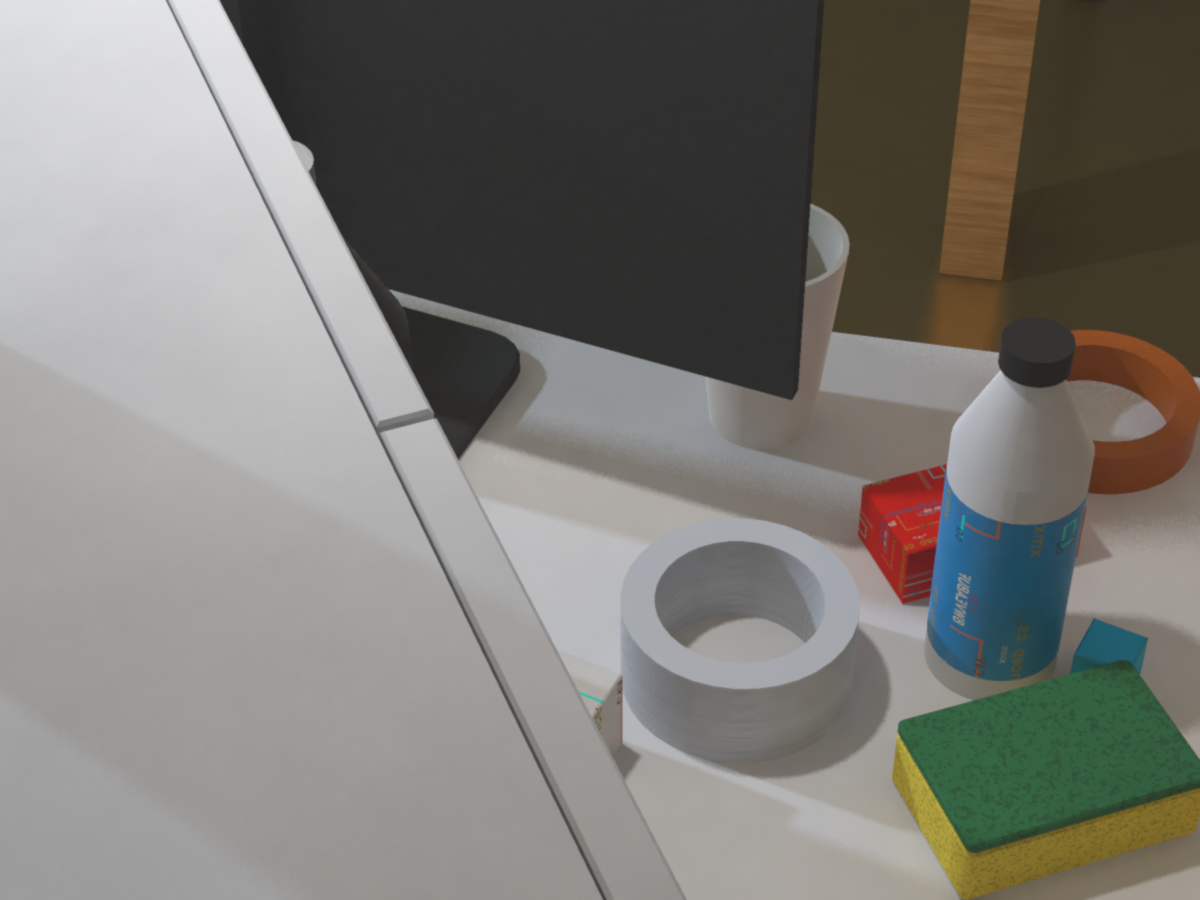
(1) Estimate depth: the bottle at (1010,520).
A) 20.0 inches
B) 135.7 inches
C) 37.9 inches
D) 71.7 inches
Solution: C
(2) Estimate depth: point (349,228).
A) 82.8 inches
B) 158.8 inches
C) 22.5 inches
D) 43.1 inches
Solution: D
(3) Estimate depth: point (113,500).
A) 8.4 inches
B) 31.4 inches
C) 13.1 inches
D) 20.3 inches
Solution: D
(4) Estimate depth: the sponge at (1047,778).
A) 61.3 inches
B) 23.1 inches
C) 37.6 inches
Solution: C
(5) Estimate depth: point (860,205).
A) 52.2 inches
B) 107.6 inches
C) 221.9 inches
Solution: B
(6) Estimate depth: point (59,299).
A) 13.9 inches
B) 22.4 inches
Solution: B
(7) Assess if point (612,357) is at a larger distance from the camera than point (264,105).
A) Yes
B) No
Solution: A
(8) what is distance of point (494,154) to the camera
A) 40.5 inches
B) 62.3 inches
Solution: A
